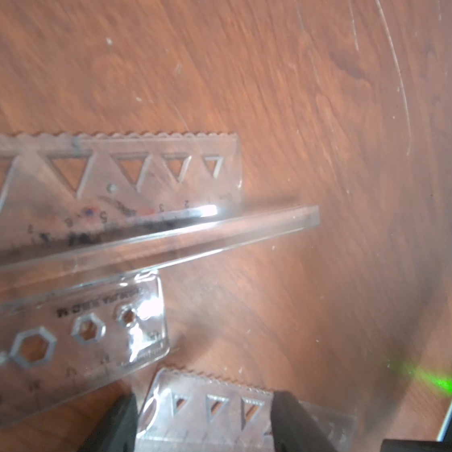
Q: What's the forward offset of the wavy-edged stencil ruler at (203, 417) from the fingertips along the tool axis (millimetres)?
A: 8
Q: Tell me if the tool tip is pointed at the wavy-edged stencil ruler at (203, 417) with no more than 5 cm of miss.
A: yes
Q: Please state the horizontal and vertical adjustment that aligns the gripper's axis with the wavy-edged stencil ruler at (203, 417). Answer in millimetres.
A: left: 2; down: 23
